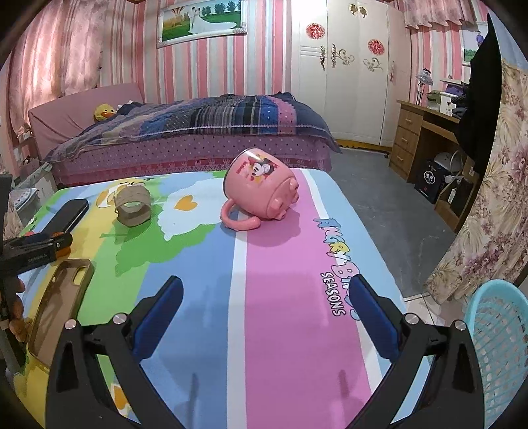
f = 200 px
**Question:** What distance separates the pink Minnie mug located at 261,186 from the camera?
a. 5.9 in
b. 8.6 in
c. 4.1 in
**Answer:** b.

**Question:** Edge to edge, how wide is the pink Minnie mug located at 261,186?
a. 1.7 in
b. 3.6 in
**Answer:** b.

